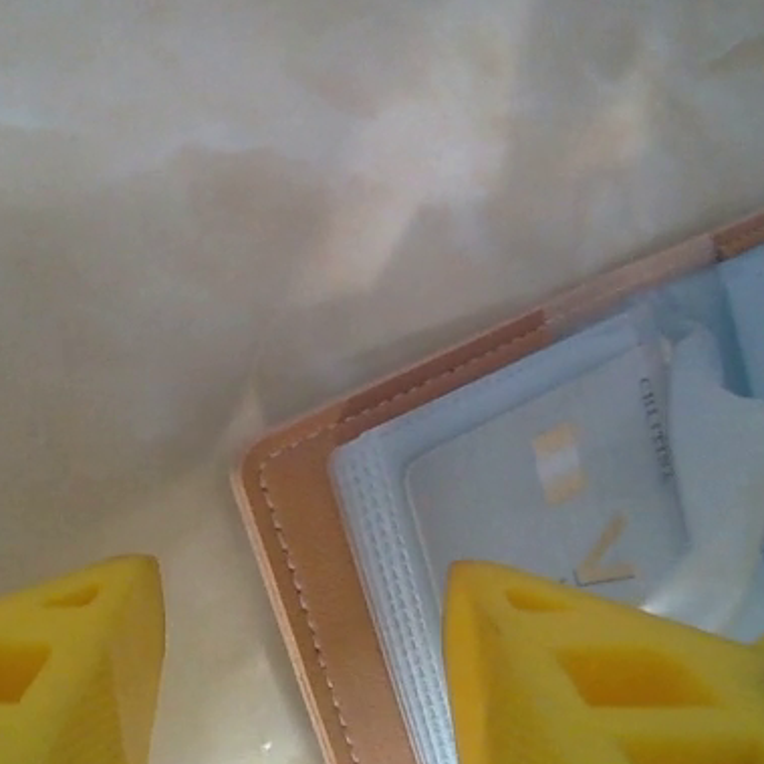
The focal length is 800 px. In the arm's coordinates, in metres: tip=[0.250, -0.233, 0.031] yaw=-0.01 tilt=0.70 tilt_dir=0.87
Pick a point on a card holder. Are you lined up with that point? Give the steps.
Card holder: at (295, 549)
Spot straight below the gripper: (246, 566)
Error right in the picture ≈ 0.006 m
Error up in the picture ≈ 0.002 m
Picture right, in the arm's axes = (cos(yaw), sin(yaw)) = (cos(-0.01), sin(-0.01)) = (1.000, -0.010)
Picture up, in the arm's axes = (-sin(yaw), cos(yaw)) = (0.010, 1.000)
Move = error right · picture right + error up · picture up = 0.006 · (1.000, -0.010) + 0.002 · (0.010, 1.000) = (0.006, 0.002) m
New position = tip + move = (0.250, -0.233) + (0.006, 0.002) = (0.256, -0.231) m
Length of the move = √(0.006² + 0.002²) = 0.006 m
Lined up (within 0.02 m)? 0.006 < 0.02, so yes
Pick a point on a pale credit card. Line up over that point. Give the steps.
Pale credit card: at (551, 494)
Spot straight below the gripper: (246, 566)
Error right in the picture ≈ 0.047 m
Error up in the picture ≈ 0.007 m
Picture right, in the arm's axes = (cos(yaw), sin(yaw)) = (cos(-0.01), sin(-0.01)) = (1.000, -0.010)
Picture up, in the arm's axes = (-sin(yaw), cos(yaw)) = (0.010, 1.000)
Move = error right · picture right + error up · picture up = 0.047 · (1.000, -0.010) + 0.007 · (0.010, 1.000) = (0.047, 0.007) m
New position = tip + move = (0.250, -0.233) + (0.047, 0.007) = (0.297, -0.226) m
Length of the move = √(0.047² + 0.007²) = 0.048 m
Lined up already (within 0.02 m)? 0.048 ≥ 0.02, so no
